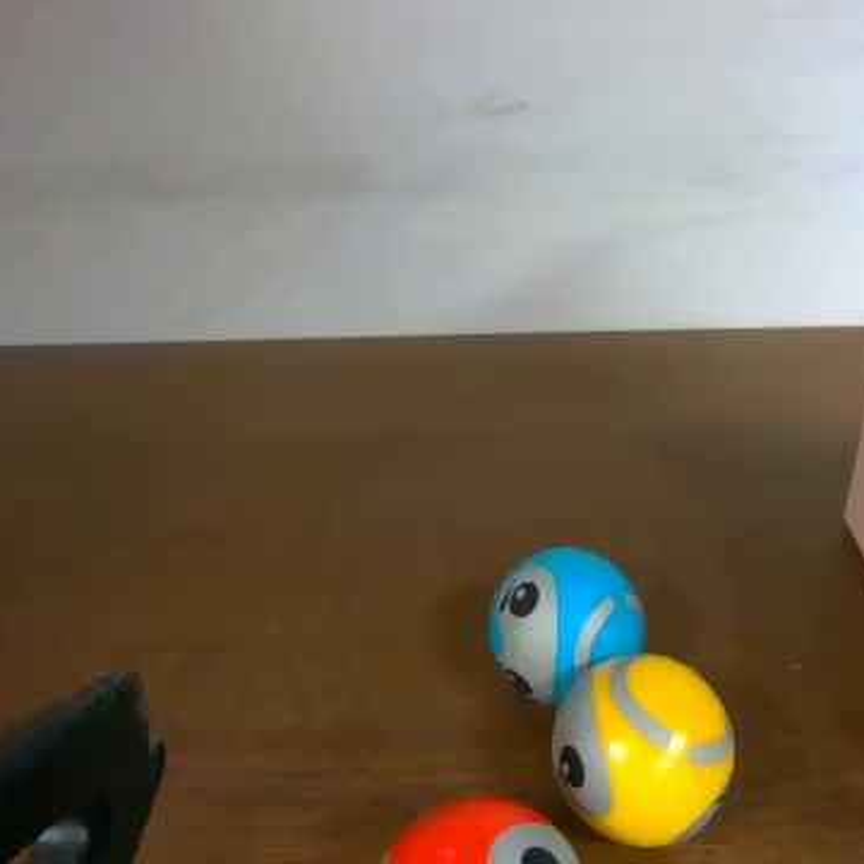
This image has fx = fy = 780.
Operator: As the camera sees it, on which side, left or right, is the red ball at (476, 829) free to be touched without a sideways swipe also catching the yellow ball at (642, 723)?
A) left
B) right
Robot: A) left
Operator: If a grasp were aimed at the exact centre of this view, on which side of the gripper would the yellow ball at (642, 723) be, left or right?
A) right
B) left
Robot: A) right
